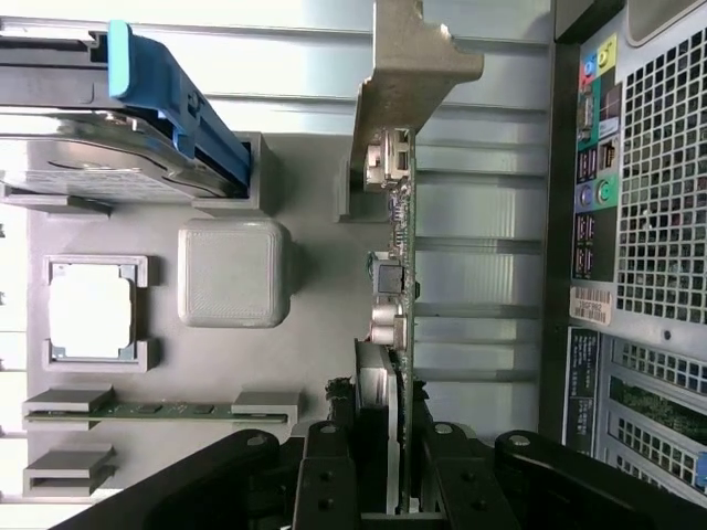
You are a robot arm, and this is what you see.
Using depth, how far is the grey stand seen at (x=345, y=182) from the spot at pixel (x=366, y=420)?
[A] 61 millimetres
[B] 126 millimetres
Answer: B
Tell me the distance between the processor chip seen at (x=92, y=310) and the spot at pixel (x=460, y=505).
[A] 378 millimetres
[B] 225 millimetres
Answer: B
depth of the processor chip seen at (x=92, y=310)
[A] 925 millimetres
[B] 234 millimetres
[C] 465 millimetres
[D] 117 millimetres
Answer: B
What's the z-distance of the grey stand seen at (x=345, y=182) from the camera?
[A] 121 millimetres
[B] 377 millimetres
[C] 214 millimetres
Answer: C
